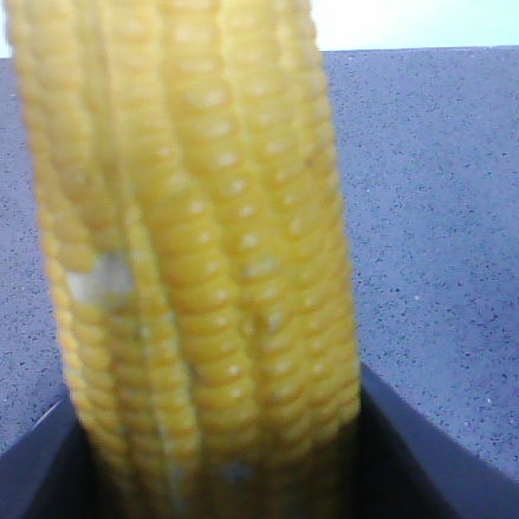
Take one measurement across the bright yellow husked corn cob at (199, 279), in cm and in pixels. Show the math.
Real size: about 4.5 cm
Edge pixels: (54, 300), (346, 258)
Size in the image = sqrt((346 - 54)^2 + (300 - 258)^2) = 295 px
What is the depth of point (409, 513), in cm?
7.9
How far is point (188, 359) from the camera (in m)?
0.087
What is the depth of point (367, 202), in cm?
47.5
